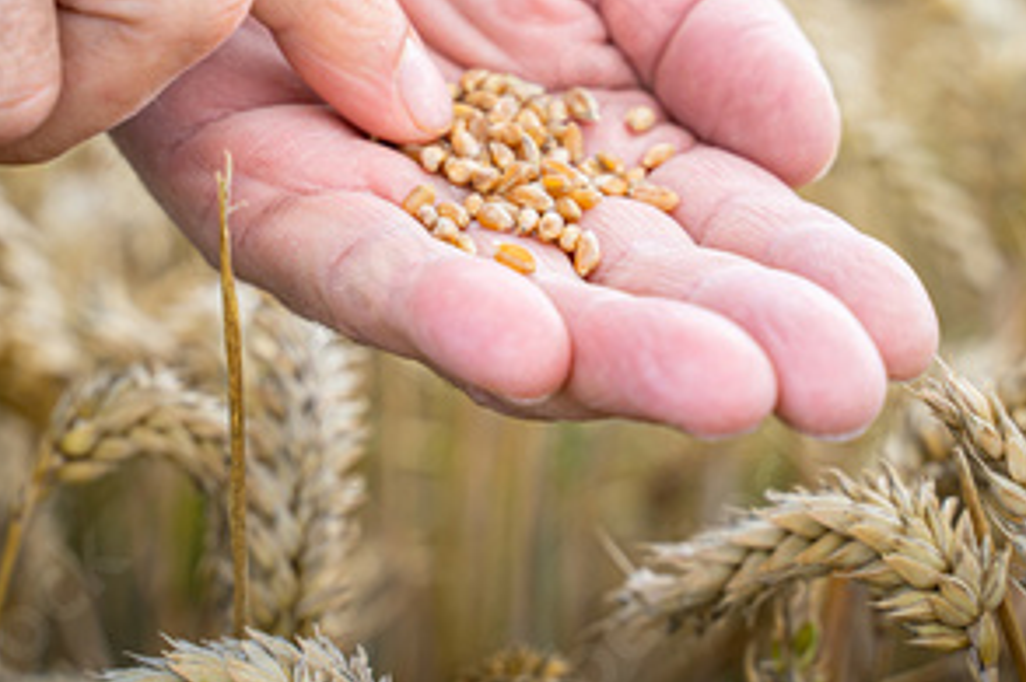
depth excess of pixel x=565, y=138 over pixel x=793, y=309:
10.4 cm
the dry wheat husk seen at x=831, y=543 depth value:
23.6 cm
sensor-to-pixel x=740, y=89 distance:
31.5 cm
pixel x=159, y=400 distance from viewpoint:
28.3 cm
